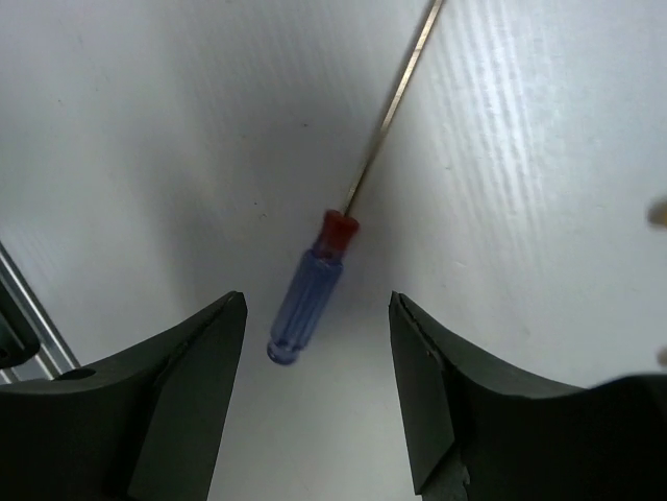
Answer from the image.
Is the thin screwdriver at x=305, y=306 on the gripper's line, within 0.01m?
no

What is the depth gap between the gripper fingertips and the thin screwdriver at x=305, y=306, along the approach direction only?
Counting only the direction the gripper points, the thin screwdriver at x=305, y=306 is ahead of the jaw tips by 0.5in.

